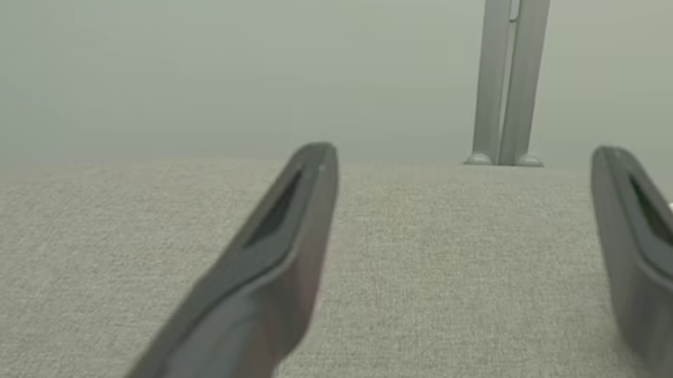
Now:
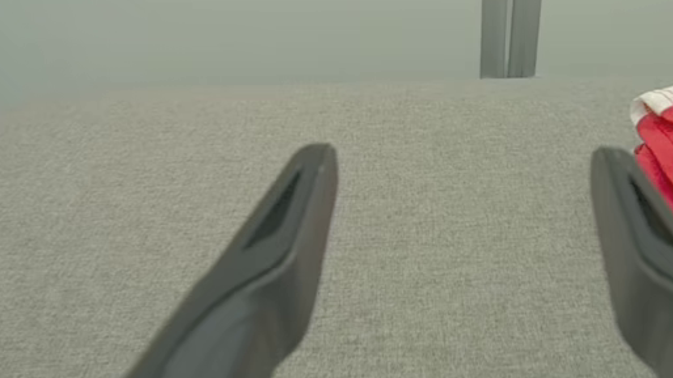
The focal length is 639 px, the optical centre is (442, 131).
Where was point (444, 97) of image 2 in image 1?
[435, 188]
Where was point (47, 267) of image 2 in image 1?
[8, 365]
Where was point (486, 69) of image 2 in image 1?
[479, 145]
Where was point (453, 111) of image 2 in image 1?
[444, 205]
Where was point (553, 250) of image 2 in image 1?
out of view
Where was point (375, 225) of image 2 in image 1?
[356, 337]
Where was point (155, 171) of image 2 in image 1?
[132, 258]
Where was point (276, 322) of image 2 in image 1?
on the gripper
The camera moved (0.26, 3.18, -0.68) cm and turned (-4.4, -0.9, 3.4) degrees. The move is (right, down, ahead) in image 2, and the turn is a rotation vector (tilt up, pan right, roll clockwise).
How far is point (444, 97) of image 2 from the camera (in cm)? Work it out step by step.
In image 1: (435, 188)
Lens distortion: small
With the camera's turn undone = (435, 188) rotated by (4.4, 0.9, -3.4) degrees = (447, 139)
Parallax in y = 139 - 97 = 42 px
Pixels from centre = 139 - 131 = 8 px
Depth = (focal length * move down - pixels from centre * move ahead) / parallax = (639 * 3.18 - 8 * (-0.68)) / 42 = (2032.02 - (-5.44)) / 42 = 2037.46 / 42 = 48.5 cm
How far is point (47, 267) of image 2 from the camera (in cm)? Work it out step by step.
In image 1: (8, 365)
Lens distortion: too large to triangulate
Depth ≈ 31.4 cm
